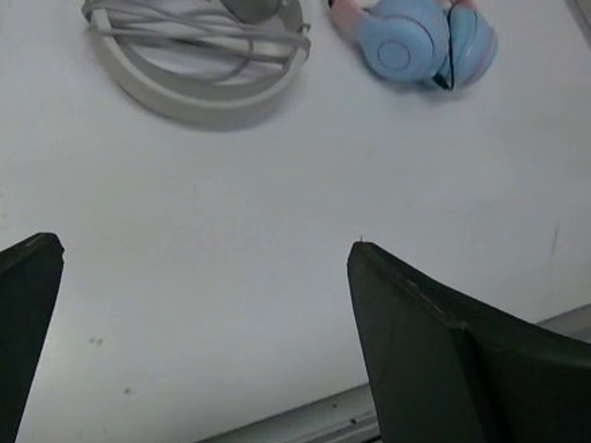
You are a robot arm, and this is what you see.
the blue earcup seen at 404,28 side relative to gripper (left/right): right
fingertip approach distance the blue earcup seen at 404,28: 347 mm
